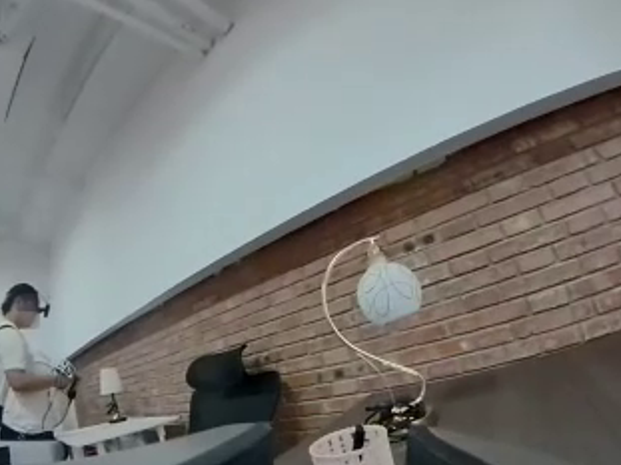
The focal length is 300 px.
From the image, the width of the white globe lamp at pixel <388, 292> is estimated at 12.3 cm.
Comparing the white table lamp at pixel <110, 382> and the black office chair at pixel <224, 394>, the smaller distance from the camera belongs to the black office chair.
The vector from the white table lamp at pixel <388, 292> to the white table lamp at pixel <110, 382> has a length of 211.1 cm.
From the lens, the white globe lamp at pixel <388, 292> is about 57.1 cm away.
